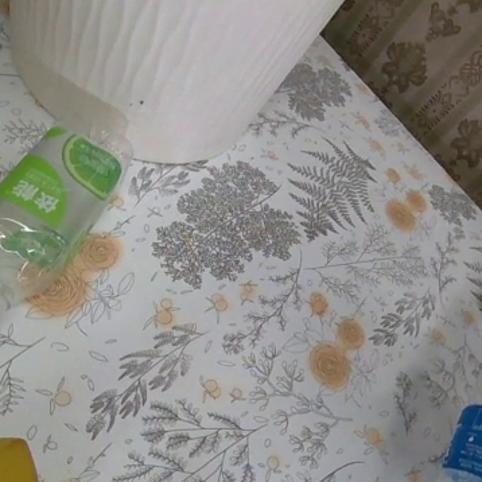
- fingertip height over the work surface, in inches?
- about 10.2 inches
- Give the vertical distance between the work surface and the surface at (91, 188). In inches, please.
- about 2.1 inches
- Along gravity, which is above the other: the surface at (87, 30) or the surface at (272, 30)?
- the surface at (272, 30)
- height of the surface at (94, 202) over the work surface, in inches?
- about 2.0 inches
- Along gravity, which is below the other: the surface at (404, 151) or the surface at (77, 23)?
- the surface at (404, 151)
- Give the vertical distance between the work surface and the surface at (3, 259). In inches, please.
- about 1.8 inches
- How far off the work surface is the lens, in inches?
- about 13.6 inches
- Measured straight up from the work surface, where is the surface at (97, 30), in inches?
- about 4.2 inches
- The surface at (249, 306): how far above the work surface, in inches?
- about 0.0 inches
